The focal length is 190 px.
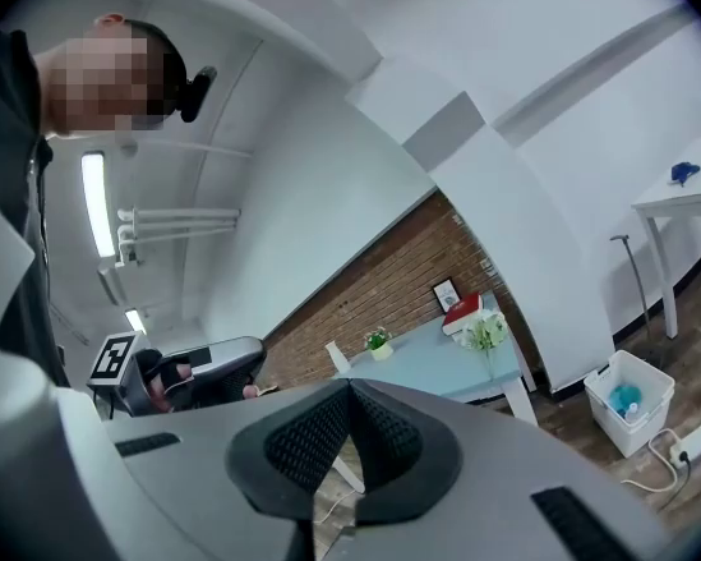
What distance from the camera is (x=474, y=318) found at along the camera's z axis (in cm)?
61.0

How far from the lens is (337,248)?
1.431 metres

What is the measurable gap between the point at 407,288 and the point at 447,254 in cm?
35.6

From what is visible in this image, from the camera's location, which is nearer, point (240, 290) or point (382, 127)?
point (382, 127)

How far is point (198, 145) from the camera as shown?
1.331 metres

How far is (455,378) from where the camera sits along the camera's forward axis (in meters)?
0.516

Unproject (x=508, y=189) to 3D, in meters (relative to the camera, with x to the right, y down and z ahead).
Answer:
(0.758, -0.436, 0.723)

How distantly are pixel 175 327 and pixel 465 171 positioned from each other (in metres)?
5.994

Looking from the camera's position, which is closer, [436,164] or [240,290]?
[436,164]

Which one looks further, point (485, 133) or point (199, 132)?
point (199, 132)

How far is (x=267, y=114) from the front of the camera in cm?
152.4

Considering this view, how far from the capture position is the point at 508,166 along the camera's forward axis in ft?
2.280

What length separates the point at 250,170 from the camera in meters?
1.856

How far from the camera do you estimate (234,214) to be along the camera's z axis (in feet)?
6.786

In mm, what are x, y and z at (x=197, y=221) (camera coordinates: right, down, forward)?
(-1733, -669, 1800)

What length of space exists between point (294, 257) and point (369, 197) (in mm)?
881

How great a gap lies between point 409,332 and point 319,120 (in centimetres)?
177.5

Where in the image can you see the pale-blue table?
(425, 363)
